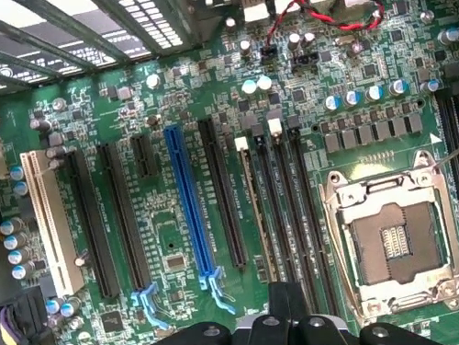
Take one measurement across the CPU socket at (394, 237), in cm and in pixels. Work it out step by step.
Actual span: about 8.4 cm
Edges: (381, 177), (411, 308)
Apparent span = sqrt((411 - 381)^2 + (308 - 177)^2) = 134 px
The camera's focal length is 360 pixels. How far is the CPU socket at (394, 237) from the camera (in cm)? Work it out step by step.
Depth = focal length * actual span / apparent span = 360 * 8.4 / 134 = 22.6 cm
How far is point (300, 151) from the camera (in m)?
0.22
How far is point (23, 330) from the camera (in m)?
0.20
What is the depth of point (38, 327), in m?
0.21
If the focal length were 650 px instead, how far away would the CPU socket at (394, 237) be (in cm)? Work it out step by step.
Depth = focal length * actual span / apparent span = 650 * 8.4 / 134 = 40.7 cm
